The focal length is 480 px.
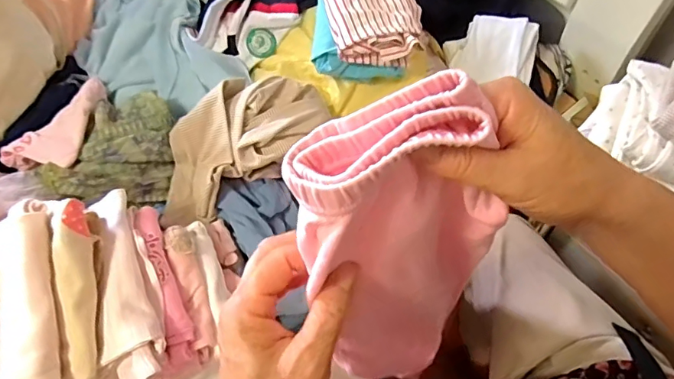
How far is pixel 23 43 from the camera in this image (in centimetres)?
71.8

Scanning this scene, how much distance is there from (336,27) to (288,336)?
513 mm

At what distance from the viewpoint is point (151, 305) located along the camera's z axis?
570 mm

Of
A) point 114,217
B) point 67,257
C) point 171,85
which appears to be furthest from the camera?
point 171,85

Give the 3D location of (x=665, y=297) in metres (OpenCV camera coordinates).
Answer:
(0.210, 0.069, 0.298)

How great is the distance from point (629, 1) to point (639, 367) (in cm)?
53.7

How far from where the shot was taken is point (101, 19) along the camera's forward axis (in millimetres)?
818

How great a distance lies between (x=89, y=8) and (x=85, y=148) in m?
0.27

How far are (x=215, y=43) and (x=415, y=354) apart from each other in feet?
1.83

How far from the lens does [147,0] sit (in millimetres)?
796

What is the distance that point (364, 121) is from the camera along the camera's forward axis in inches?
9.27

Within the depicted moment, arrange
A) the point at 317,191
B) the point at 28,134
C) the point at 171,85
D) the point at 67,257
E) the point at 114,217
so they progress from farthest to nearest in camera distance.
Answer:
the point at 171,85 > the point at 28,134 > the point at 114,217 > the point at 67,257 > the point at 317,191

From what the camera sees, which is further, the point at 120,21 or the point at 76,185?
the point at 120,21

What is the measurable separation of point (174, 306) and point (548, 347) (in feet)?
1.42

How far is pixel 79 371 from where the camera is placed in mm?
532

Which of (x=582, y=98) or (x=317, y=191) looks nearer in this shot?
(x=317, y=191)

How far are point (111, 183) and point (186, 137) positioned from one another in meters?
0.12

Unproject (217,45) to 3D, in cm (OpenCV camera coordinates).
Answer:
(-18.5, -22.7, 76.3)

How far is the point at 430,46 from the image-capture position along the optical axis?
827 millimetres

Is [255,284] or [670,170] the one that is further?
[670,170]

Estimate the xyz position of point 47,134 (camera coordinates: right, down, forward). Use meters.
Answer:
(-0.395, -0.076, 0.691)

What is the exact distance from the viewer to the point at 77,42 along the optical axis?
2.599 ft

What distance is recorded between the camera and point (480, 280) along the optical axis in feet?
2.20
